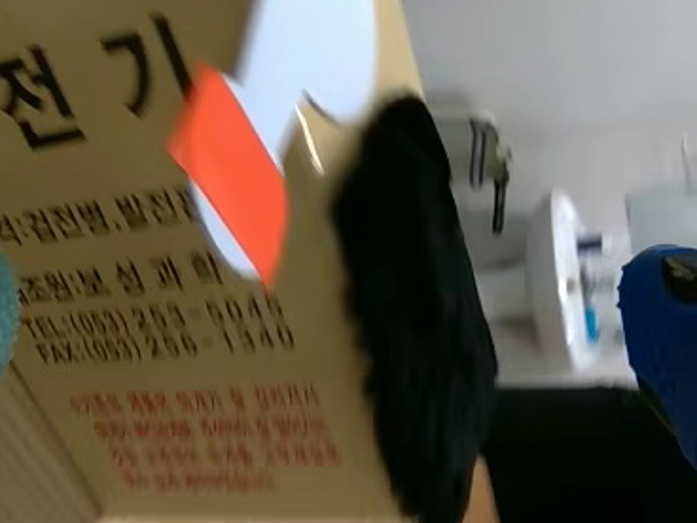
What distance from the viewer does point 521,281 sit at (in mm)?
2322

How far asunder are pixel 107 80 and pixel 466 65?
1887 millimetres

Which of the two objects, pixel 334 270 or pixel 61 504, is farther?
pixel 61 504

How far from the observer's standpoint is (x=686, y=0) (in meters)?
1.64

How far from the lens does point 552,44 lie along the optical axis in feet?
6.01

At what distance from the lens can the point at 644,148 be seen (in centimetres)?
236.9

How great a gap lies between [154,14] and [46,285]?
77 millimetres

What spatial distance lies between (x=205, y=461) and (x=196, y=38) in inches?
4.39

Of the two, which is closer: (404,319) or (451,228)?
(404,319)

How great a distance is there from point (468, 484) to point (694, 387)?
104 millimetres

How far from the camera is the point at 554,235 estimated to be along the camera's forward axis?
6.898 feet

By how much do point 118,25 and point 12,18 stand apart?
23 millimetres

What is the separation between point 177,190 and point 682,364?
3.98 inches

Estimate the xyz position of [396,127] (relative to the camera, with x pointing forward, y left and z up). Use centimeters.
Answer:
(17.6, -1.2, 3.2)

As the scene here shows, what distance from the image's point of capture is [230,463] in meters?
0.19

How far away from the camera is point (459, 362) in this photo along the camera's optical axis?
186 mm

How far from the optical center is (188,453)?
7.74 inches

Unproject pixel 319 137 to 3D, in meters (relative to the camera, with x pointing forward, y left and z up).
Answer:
(0.146, 0.006, 0.024)

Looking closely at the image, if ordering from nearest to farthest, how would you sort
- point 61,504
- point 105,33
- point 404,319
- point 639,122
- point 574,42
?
point 105,33
point 404,319
point 61,504
point 574,42
point 639,122

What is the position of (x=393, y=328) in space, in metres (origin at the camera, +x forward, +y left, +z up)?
(0.158, -0.010, -0.014)

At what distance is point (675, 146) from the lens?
2.33 meters

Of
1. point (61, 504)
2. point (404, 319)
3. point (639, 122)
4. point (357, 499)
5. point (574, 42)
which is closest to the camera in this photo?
point (404, 319)

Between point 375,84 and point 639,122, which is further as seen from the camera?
point 639,122
